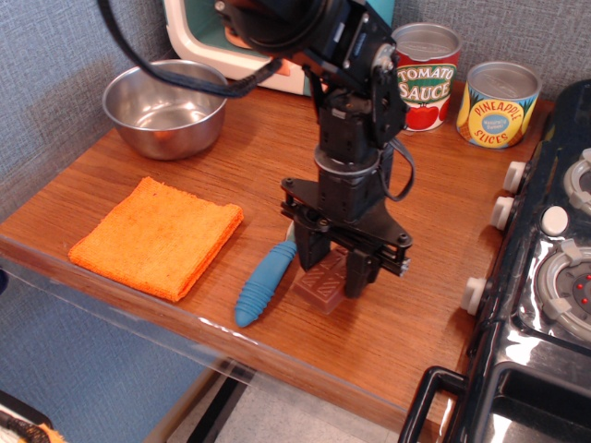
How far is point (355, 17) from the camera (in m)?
0.273
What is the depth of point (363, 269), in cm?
37.2
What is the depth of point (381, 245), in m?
0.371
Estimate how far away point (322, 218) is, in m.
0.396
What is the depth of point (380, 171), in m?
0.363
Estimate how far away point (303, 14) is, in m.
0.224
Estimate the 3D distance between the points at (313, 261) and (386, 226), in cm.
7.8
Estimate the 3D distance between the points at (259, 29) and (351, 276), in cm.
19.7
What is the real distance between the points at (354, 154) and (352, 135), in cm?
1.3
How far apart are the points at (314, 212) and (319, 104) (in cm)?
9.0
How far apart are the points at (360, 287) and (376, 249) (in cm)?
3.5
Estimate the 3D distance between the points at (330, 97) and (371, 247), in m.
0.102
